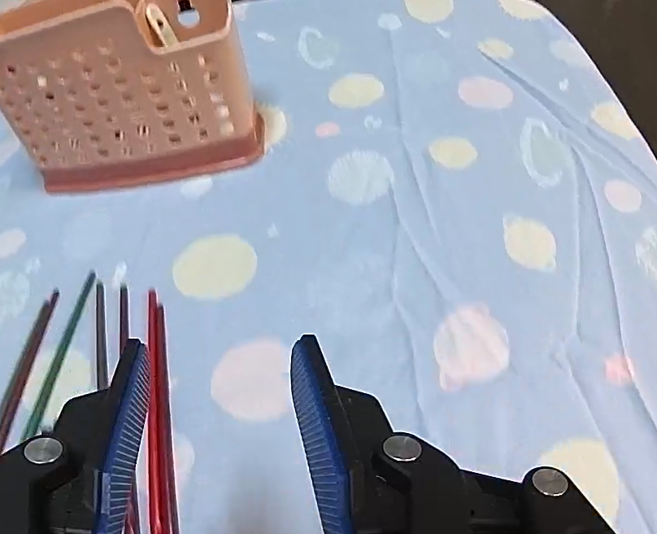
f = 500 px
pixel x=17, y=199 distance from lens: 36.2 cm
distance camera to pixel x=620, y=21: 73.6 cm
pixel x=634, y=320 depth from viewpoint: 24.9 cm
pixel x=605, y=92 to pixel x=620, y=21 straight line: 55.8 cm
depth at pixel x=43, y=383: 25.7 cm
